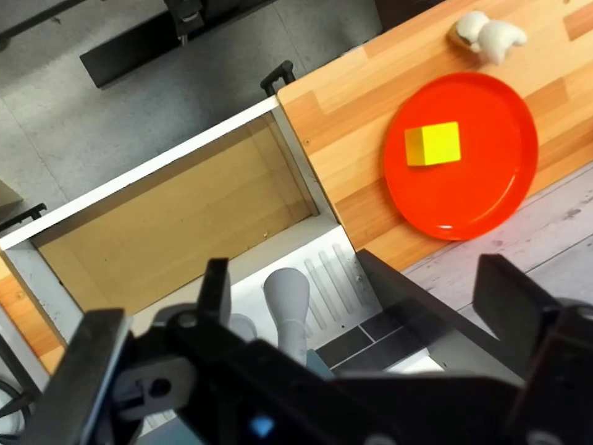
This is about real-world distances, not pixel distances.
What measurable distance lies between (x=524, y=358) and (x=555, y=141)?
1.583 ft

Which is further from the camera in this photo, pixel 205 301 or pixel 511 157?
pixel 511 157

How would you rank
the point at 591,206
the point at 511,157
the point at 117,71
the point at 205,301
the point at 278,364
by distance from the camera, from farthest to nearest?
1. the point at 117,71
2. the point at 511,157
3. the point at 591,206
4. the point at 205,301
5. the point at 278,364

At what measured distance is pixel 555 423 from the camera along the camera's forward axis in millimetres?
76

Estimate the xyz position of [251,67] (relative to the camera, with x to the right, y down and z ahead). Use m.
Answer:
(-0.104, -0.352, 1.027)

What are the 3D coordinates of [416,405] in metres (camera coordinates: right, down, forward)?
(0.023, 0.036, 0.090)

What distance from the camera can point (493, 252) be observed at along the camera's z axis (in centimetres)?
47.6

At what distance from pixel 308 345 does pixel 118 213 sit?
0.917 feet

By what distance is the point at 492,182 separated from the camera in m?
0.519

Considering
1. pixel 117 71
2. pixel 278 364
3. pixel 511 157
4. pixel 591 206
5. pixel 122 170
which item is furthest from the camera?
pixel 122 170

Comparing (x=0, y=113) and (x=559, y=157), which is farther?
(x=0, y=113)

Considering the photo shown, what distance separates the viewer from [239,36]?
39.90 inches

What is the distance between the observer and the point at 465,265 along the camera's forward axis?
47.8 centimetres

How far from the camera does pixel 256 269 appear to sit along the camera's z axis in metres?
0.512

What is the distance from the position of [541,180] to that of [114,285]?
1.756 ft

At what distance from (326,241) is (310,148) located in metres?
0.106

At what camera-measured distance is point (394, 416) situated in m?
0.082

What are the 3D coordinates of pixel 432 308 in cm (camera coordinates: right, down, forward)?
(10.7, 6.8, 36.5)

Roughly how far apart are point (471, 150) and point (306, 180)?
192 millimetres

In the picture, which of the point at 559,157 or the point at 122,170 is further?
the point at 122,170

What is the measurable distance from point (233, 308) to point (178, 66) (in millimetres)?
697

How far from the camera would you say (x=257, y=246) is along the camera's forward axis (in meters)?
0.594

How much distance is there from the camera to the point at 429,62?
49.2cm
